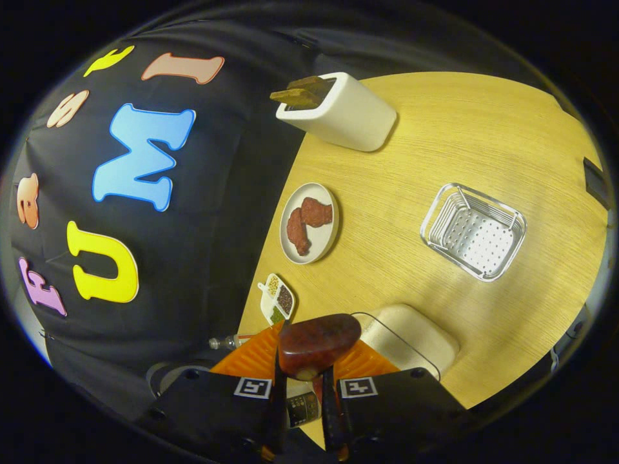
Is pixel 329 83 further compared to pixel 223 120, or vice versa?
pixel 223 120

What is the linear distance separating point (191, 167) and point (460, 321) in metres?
0.767

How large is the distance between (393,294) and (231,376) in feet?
0.962

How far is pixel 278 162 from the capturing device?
68.4cm

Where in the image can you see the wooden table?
[470,129]

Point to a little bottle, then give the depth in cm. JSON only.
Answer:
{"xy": [228, 341], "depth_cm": 50.5}

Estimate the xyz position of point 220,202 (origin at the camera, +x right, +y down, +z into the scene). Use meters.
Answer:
(-0.293, -0.114, 0.632)

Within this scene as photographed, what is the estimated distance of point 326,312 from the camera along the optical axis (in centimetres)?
40.4

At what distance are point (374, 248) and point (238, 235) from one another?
51.2 centimetres

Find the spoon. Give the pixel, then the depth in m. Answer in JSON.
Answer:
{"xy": [318, 341], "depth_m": 0.073}

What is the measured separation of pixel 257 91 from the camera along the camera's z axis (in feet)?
1.817

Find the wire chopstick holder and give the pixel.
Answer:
(473,231)

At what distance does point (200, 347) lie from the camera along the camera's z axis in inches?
28.47

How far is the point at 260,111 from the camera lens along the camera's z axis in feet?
1.930

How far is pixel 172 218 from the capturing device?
1.864ft

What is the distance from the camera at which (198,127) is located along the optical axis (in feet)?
1.675

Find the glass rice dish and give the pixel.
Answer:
(405, 332)

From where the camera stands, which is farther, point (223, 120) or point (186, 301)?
point (186, 301)

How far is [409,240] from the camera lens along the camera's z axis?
0.294m

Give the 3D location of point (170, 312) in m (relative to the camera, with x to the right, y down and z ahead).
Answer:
(-0.554, 0.361, 0.631)

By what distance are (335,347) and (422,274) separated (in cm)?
25.0

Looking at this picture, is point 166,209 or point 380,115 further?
point 166,209
